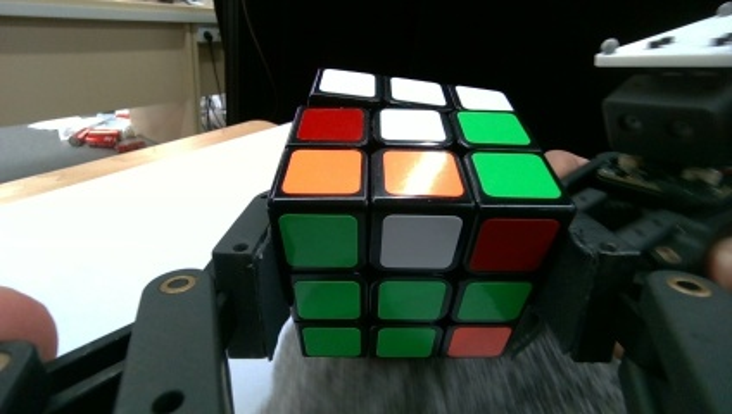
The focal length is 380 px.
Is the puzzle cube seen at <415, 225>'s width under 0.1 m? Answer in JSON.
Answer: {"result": true}
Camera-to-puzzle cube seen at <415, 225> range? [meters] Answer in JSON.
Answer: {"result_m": 0.080}
